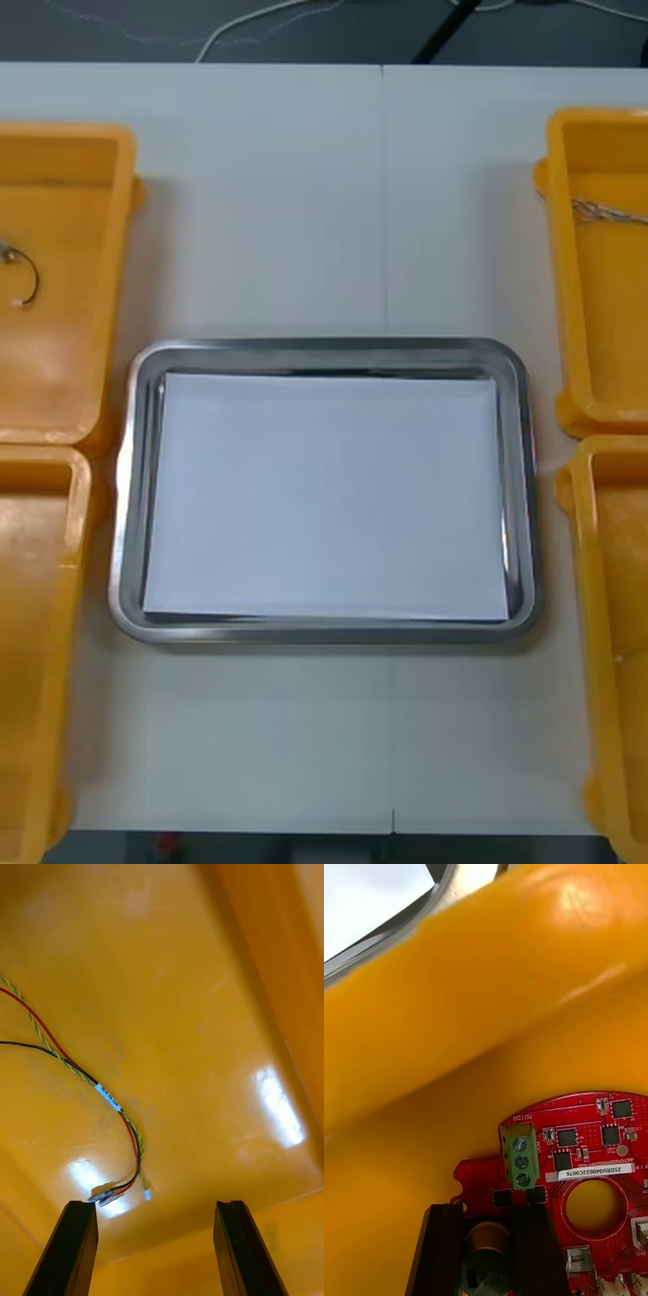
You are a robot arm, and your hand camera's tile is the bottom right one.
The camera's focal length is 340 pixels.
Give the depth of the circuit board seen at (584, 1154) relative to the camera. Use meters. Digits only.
0.104
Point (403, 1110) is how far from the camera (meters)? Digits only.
0.111
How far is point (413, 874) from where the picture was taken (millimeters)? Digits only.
89
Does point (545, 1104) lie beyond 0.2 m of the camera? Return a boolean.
False
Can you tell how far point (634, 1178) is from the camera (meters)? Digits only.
0.104
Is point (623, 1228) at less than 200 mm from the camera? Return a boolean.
True
